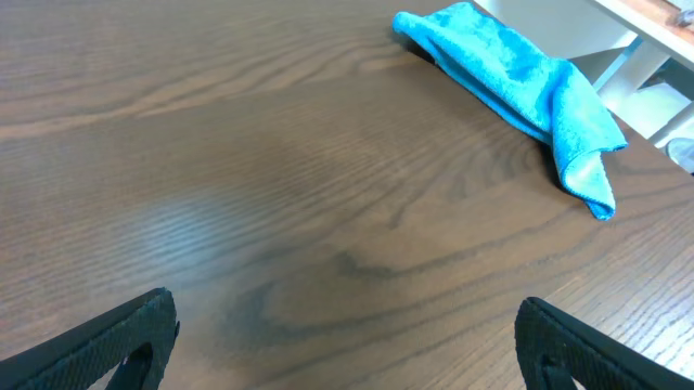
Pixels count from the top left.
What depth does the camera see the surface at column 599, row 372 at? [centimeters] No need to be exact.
7 centimetres
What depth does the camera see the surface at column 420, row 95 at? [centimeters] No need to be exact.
38 centimetres
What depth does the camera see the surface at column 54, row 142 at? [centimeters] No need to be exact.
27 centimetres
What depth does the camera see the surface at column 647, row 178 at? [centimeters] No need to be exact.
37 centimetres
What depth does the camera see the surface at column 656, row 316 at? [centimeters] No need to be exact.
27 centimetres
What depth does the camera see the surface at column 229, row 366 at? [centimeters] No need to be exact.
20 centimetres
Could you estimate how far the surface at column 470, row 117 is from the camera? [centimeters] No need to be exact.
37 centimetres
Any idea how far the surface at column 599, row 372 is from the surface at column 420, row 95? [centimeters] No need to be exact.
35 centimetres
